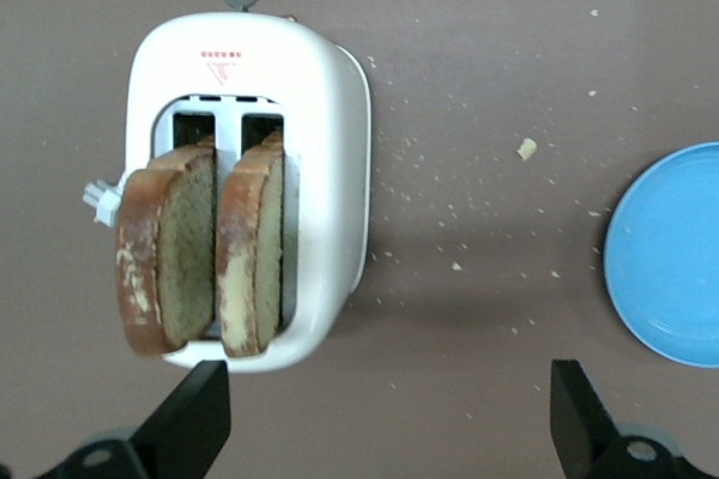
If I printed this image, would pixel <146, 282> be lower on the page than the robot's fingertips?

No.

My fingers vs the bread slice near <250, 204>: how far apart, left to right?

Roughly 7.3 centimeters left for the bread slice near <250, 204>.

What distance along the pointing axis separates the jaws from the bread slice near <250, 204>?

9.7 centimeters along the approach axis.

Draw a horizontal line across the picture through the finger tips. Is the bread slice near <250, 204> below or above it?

The bread slice near <250, 204> appears above the finger tips in the picture.

